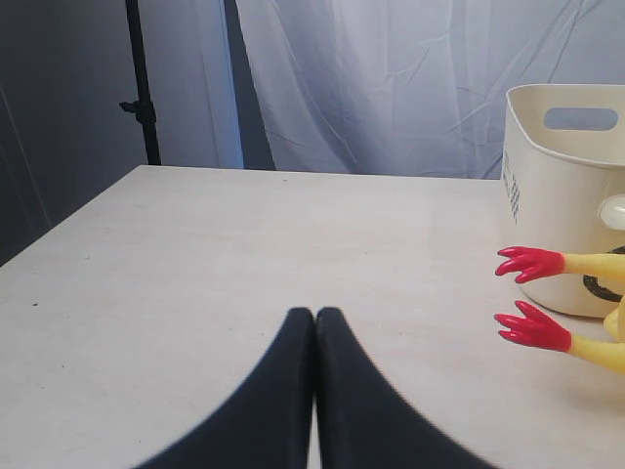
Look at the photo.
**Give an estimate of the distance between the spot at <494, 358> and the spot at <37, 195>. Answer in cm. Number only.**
142.4

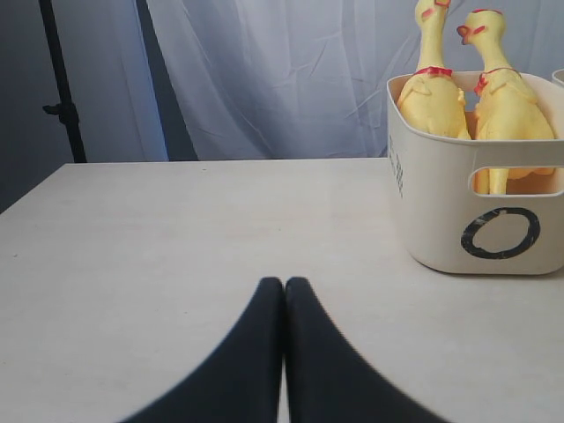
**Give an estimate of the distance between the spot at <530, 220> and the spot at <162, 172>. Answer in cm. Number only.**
50.7

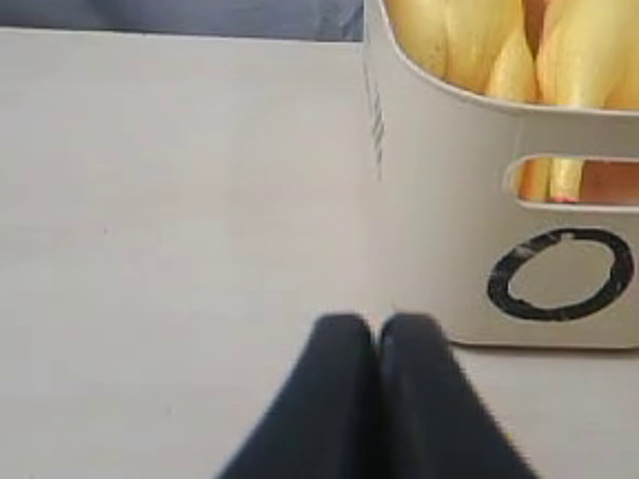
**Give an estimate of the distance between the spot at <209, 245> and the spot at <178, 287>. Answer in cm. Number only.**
3.6

